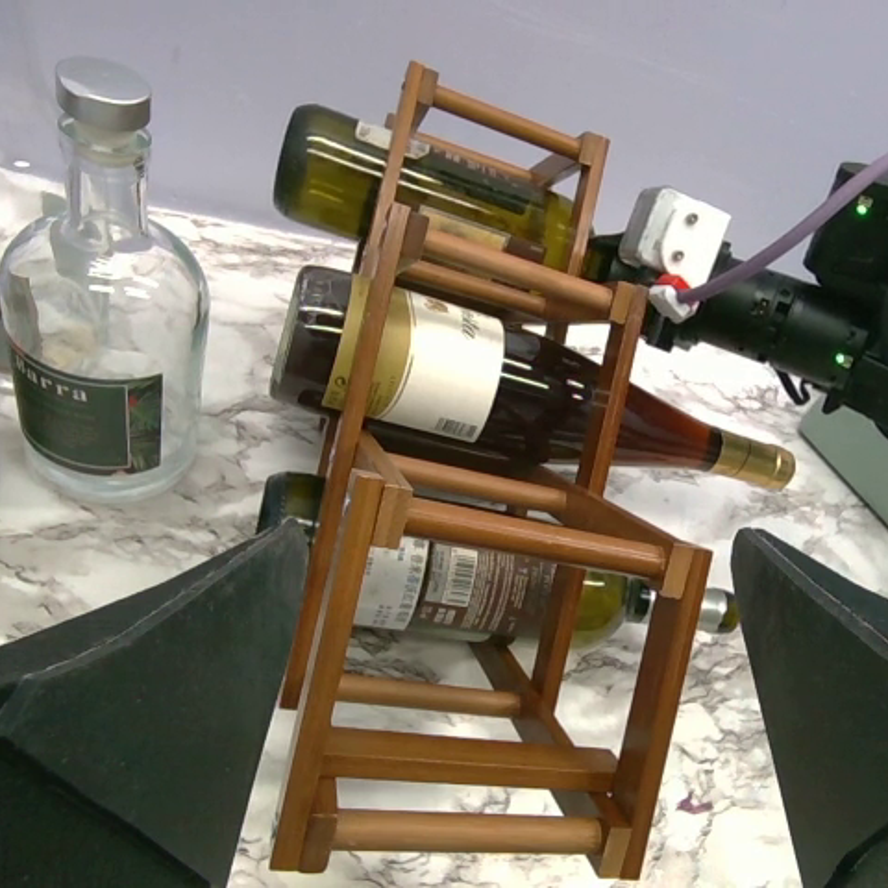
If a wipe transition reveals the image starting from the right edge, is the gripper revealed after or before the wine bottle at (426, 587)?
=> Before.
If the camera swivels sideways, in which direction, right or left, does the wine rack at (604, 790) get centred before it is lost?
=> Right.
